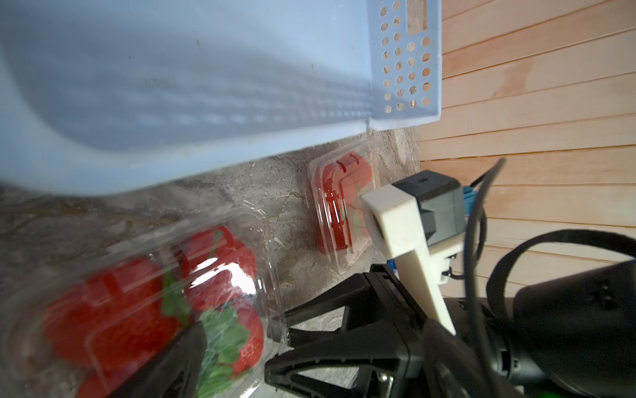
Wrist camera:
Q: Say how the jaws should travel, in their own frame, to arrive at the strawberries at pixel <113, 310>. Answer in a sentence.
A: 7.5 cm to the left, 1.6 cm up and 0.4 cm back to get there.
